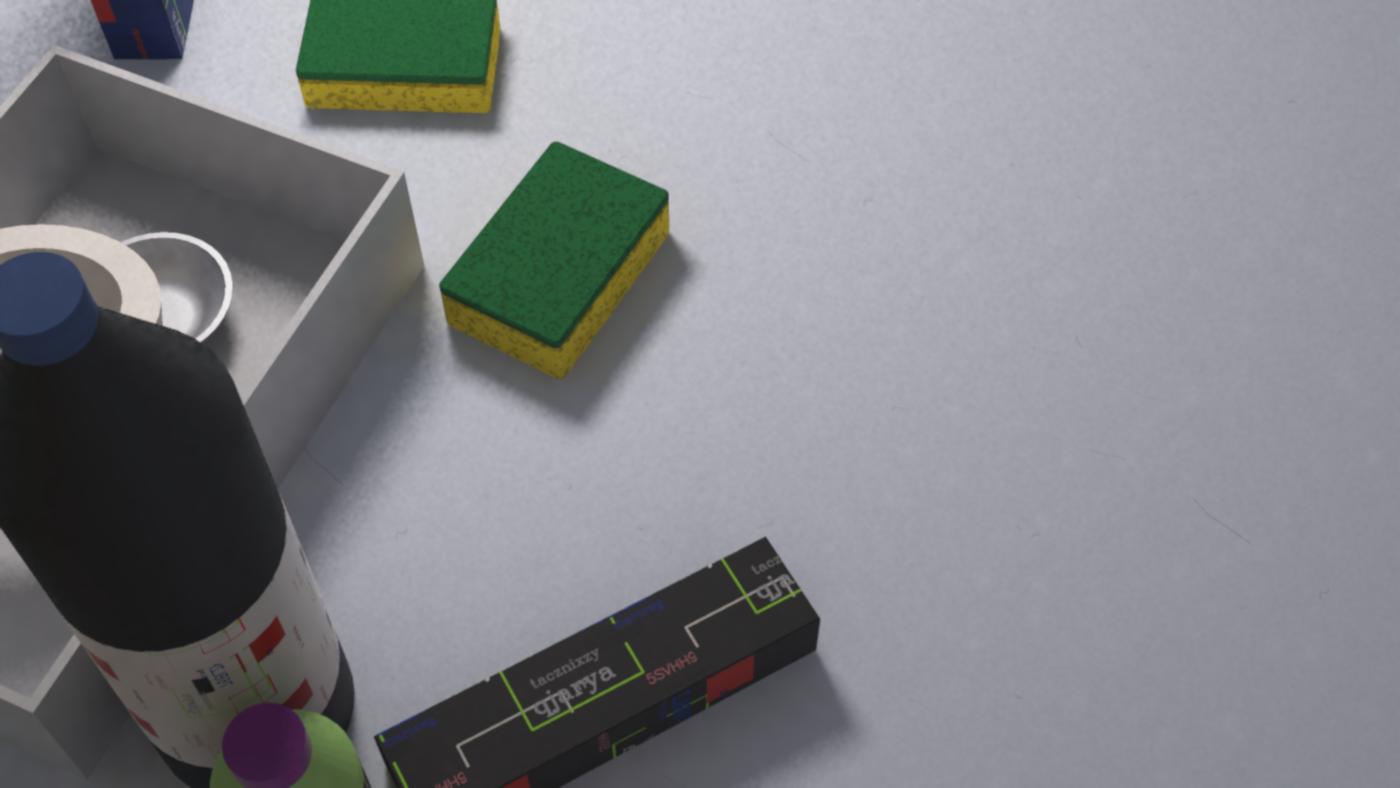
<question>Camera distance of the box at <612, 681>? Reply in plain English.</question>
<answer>Its depth is about 75 centimetres.</answer>
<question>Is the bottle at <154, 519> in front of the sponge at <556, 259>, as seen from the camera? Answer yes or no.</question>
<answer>yes</answer>
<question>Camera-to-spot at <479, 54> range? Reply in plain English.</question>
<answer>Somewhere near 95 centimetres.</answer>
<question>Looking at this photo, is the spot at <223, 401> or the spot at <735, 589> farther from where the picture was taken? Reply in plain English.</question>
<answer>I think the spot at <735, 589>.</answer>
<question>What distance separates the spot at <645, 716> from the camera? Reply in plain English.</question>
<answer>Looks like 75 centimetres.</answer>
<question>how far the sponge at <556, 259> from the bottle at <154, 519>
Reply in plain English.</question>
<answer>34 centimetres</answer>
